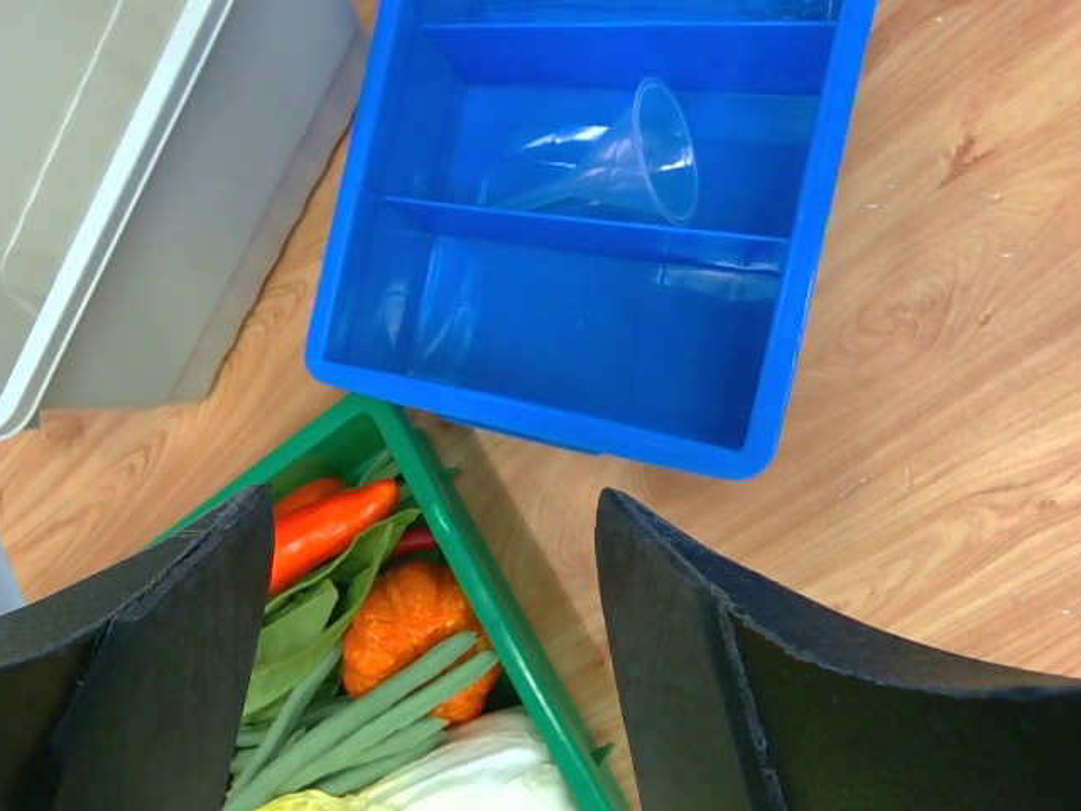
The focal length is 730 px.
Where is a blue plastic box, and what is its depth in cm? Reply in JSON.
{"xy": [583, 328], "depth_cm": 36.0}
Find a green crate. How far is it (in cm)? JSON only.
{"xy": [360, 429], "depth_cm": 35.9}
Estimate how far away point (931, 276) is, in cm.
30.4
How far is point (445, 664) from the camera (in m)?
0.31
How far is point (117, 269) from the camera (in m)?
0.33
